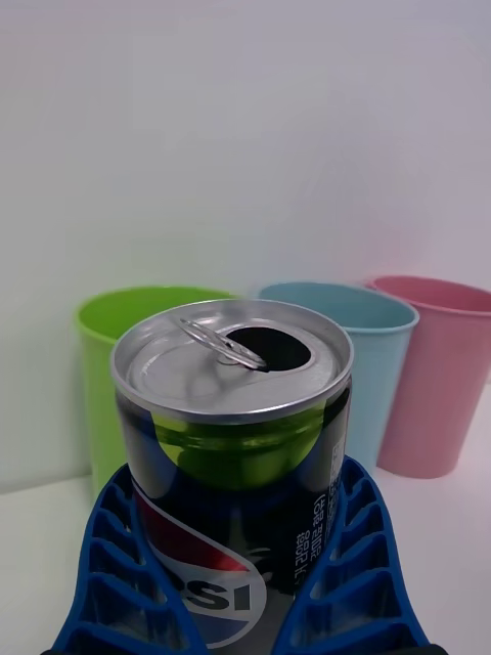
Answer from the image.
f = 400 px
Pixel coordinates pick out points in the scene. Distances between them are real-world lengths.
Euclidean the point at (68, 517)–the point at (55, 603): 92 millimetres
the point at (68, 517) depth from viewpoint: 404 millimetres
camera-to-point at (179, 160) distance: 394 millimetres
